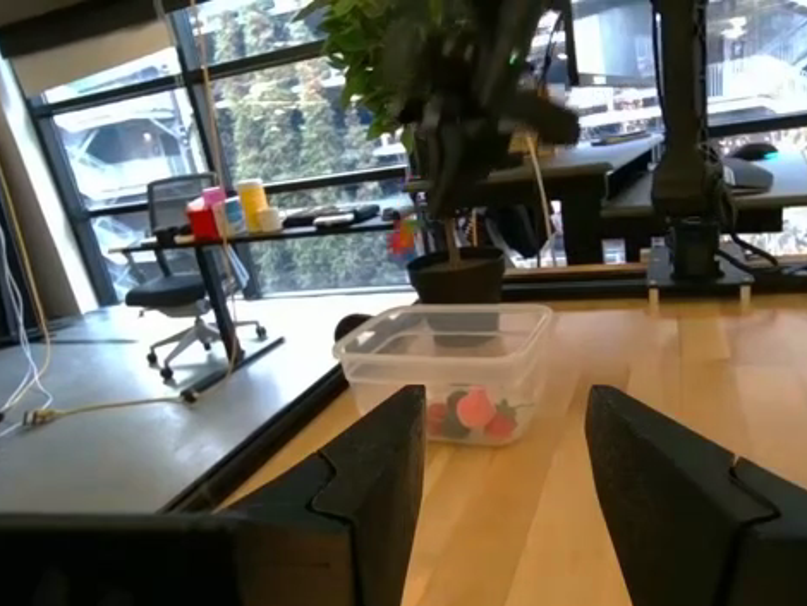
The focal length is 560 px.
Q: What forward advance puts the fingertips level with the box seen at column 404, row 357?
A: 30.4 cm.
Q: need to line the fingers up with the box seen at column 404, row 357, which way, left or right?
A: Left.
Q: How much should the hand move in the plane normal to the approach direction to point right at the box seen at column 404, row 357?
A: Left by 5.5 cm, down by 12.6 cm.
